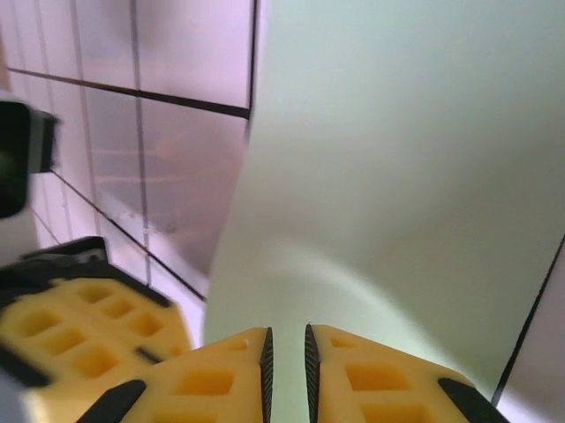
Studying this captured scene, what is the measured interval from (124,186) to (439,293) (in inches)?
8.45

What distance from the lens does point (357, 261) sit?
0.11m

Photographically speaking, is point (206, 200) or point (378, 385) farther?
point (206, 200)

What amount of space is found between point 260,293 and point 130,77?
0.15m

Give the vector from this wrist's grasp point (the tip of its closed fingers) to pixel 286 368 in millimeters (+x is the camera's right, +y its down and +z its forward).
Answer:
(0, 31, 54)

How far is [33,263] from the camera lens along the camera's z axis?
12.7 centimetres

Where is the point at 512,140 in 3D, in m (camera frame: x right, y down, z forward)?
(0.049, -0.016, 0.074)

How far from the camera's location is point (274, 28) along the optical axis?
0.378 feet

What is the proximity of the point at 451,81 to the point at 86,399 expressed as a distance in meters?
0.12

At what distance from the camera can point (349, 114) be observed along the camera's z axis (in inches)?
4.00

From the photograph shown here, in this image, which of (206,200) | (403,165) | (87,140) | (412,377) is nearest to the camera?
(412,377)

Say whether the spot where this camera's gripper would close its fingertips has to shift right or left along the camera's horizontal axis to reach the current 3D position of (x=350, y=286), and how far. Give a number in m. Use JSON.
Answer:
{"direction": "right", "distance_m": 0.020}

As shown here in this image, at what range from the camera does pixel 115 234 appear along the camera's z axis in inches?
10.78

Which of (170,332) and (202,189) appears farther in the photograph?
(202,189)

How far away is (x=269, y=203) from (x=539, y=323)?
89 mm

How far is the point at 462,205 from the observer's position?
0.08m

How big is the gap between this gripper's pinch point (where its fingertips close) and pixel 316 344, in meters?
0.02

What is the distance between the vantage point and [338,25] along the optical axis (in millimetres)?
98

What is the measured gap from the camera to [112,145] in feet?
0.79

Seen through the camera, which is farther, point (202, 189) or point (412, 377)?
point (202, 189)

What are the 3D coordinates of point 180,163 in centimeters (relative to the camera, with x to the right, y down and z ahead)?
(-5.2, -2.6, 17.7)

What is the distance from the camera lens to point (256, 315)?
6.11 inches

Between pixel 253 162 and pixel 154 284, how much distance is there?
0.14 m

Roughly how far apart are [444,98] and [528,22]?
0.066ft

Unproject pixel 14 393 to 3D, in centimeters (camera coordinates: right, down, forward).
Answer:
(-6.4, 4.3, 8.3)

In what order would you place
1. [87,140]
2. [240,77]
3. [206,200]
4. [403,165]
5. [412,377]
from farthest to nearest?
[87,140] → [206,200] → [240,77] → [403,165] → [412,377]

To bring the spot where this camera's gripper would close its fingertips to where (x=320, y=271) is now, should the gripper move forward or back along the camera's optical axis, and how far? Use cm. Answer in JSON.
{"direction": "forward", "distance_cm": 2.9}
